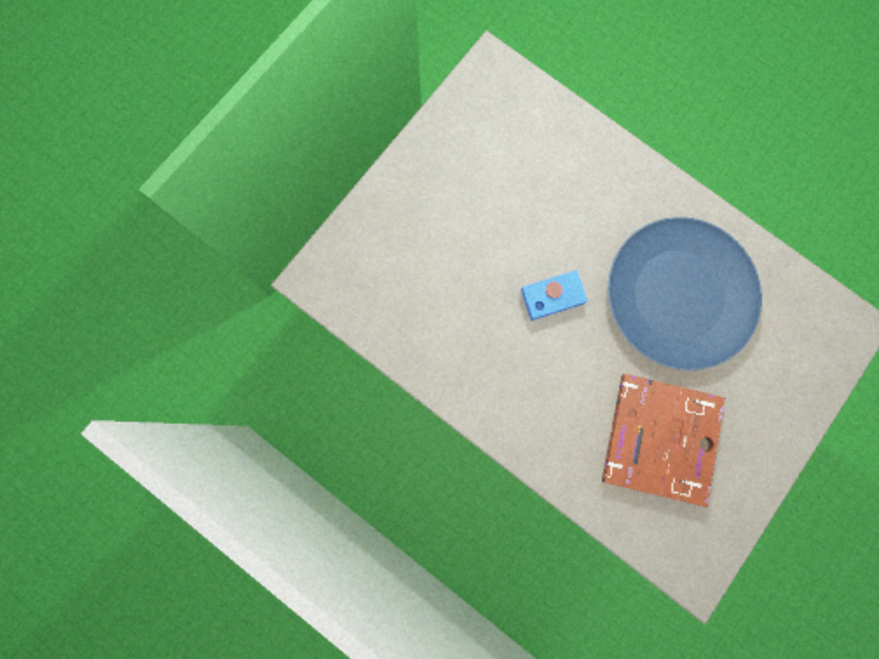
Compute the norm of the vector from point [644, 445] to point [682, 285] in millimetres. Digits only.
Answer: 253
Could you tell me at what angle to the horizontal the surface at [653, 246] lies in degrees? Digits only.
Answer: 23
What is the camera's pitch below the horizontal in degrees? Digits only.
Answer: 83
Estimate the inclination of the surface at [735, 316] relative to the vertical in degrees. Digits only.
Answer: 65
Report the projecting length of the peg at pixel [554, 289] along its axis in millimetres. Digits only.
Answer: 7
